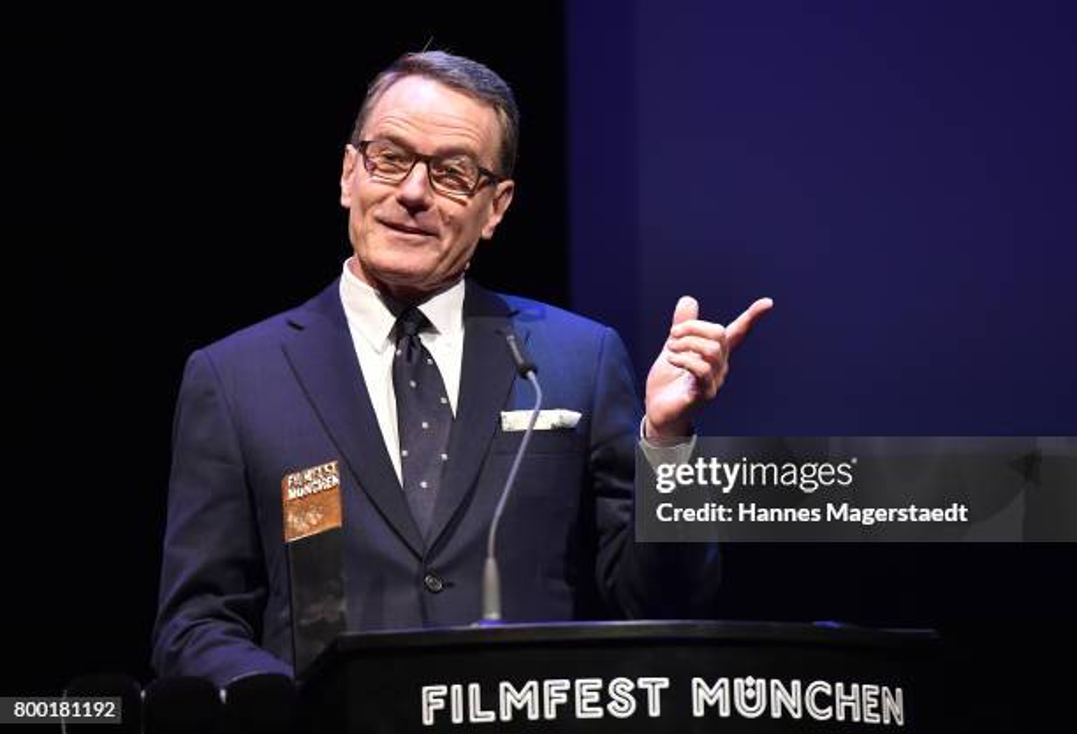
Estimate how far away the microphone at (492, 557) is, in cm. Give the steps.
Edge pixels: (519, 339), (490, 624)
Physical size across the view ≈ 34.8 cm
Size in the image = √((519 − 490)² + (624 − 339)²) = 286 px
Focal length ≈ 3360 px
Depth = focal length × physical size ÷ size in the image = 3360 × 34.8 ÷ 286 = 408.8 cm
